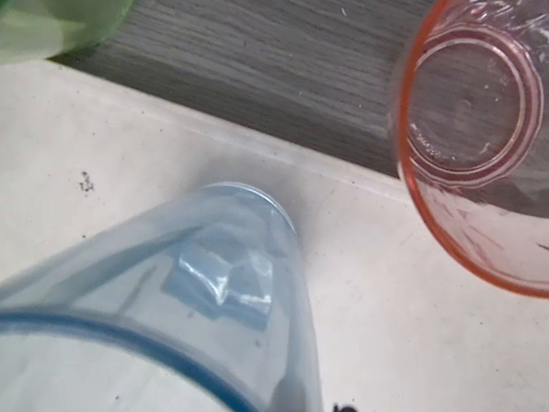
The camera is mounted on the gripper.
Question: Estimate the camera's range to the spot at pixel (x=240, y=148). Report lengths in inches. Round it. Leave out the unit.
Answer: 8

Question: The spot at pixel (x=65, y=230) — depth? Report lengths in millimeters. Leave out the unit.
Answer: 210

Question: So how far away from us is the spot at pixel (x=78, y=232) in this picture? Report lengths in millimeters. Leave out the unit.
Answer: 210

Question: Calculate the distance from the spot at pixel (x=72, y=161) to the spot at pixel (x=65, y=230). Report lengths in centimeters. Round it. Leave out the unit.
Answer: 3

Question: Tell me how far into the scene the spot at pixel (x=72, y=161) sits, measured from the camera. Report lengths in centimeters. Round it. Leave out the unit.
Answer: 20

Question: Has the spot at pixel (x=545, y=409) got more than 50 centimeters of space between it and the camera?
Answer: no

